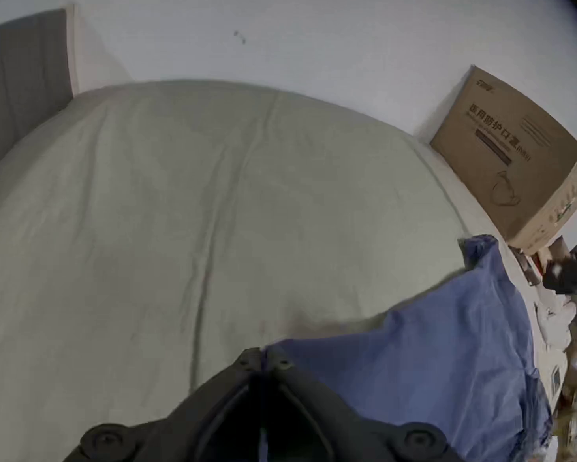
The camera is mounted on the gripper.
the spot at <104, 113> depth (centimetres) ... 40.2
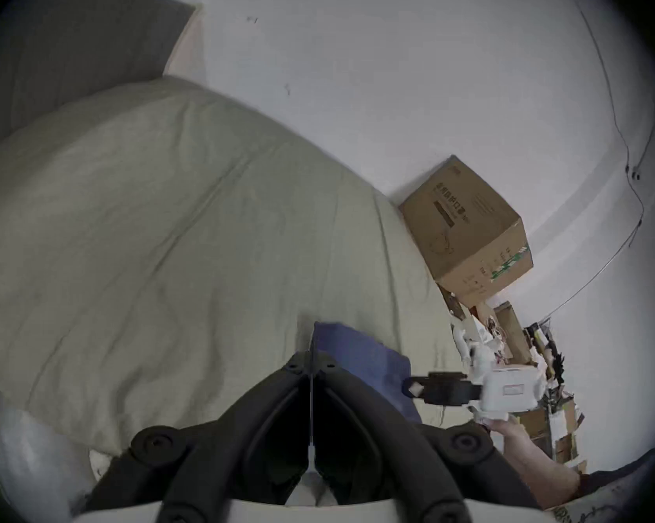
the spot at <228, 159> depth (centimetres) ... 41.4
